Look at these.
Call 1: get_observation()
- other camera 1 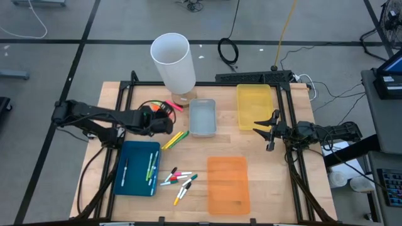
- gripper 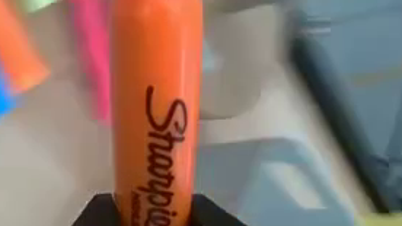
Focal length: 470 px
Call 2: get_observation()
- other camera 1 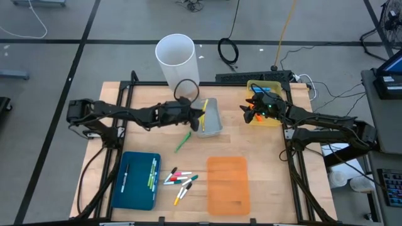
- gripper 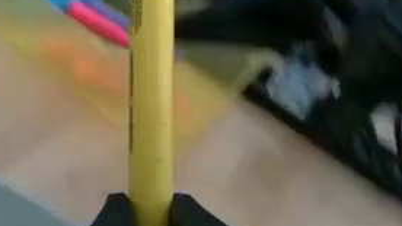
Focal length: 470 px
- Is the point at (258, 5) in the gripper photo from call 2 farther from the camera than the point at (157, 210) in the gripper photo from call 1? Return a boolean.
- True
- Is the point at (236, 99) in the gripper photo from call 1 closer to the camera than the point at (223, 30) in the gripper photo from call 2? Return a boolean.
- False
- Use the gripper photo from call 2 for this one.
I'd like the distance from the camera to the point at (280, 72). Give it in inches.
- Roughly 23.5 in
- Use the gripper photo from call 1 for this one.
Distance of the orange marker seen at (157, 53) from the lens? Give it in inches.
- Roughly 3.1 in
